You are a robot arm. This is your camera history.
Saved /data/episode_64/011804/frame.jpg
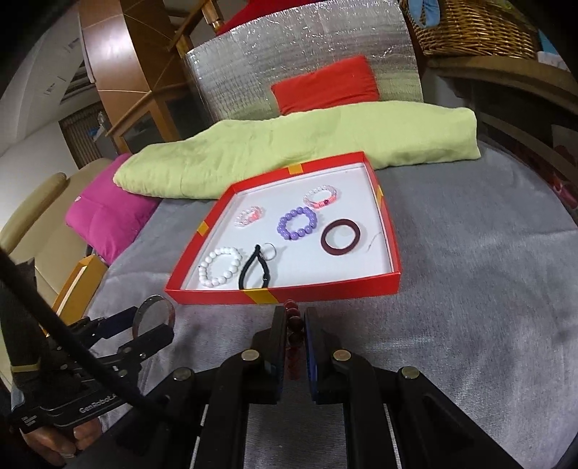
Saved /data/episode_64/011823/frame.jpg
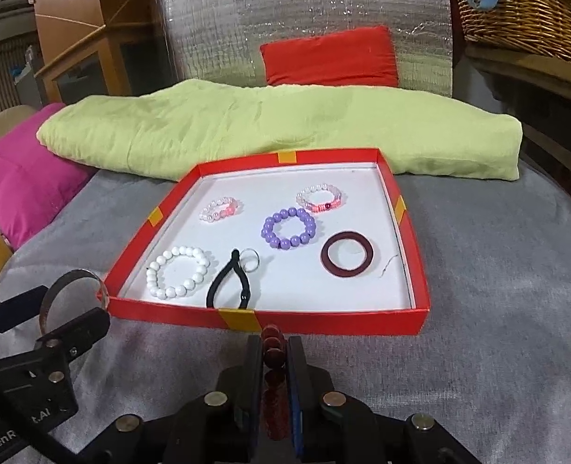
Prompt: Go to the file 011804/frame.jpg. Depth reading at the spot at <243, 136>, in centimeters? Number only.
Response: 47.3

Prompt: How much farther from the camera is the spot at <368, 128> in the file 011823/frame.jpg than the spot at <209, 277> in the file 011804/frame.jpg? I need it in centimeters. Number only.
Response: 11.6

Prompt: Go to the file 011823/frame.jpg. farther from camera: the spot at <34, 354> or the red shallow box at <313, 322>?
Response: red shallow box at <313, 322>

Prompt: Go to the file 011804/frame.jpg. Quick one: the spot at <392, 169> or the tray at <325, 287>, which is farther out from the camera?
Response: spot at <392, 169>

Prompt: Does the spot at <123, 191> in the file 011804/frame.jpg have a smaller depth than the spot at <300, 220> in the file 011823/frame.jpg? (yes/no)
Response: No.

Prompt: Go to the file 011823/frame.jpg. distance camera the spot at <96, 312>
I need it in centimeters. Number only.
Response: 13.3

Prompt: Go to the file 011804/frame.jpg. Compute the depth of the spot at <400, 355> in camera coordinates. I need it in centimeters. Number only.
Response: 14.0

